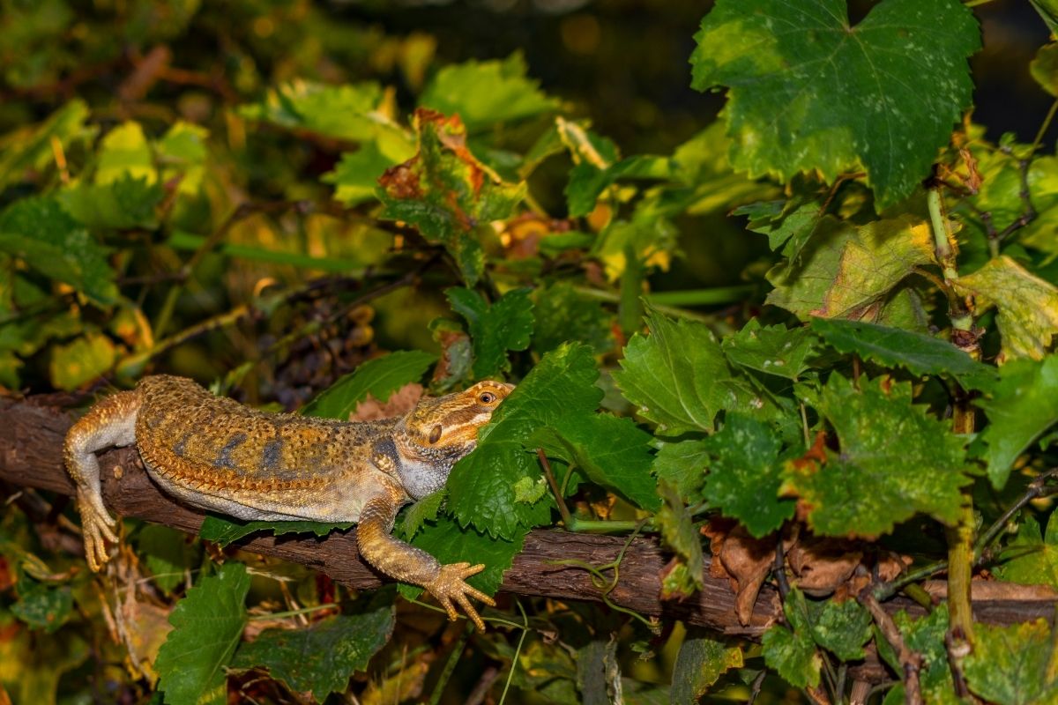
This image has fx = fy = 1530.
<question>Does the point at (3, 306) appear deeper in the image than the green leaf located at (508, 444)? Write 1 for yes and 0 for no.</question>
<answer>1</answer>
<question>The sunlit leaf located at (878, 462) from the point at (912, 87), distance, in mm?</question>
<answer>182 millimetres</answer>
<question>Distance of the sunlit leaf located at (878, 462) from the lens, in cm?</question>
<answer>67.9 centimetres</answer>
